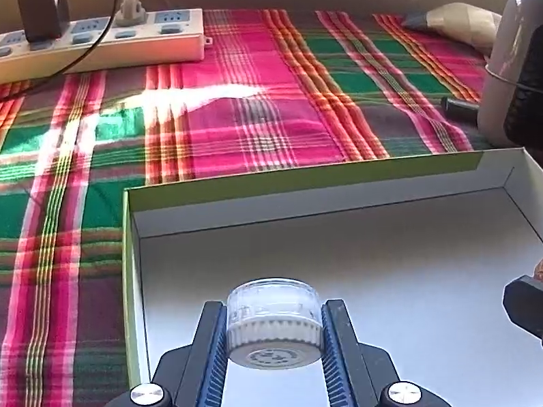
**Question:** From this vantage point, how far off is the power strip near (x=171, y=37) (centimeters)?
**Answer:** Close to 33.6 centimeters.

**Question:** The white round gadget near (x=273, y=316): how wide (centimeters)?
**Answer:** It's about 2.5 centimeters across.

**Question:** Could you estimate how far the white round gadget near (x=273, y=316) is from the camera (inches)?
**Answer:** Looks like 4.2 inches.

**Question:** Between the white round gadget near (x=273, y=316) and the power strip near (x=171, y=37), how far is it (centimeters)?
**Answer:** Looks like 30.2 centimeters.

